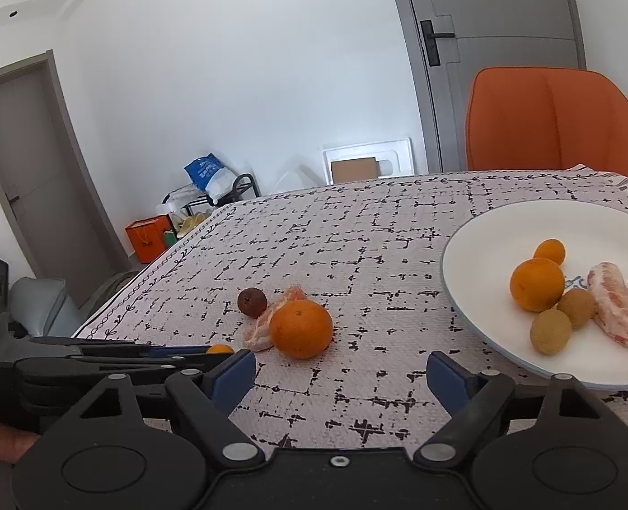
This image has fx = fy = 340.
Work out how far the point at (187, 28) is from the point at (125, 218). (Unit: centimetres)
Approximately 161.6 cm
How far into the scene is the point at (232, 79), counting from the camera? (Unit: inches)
Approximately 67.2 in
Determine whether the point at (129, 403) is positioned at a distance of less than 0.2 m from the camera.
Yes
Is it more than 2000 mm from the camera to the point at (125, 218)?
Yes
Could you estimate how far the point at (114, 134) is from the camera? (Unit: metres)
Approximately 2.140 m
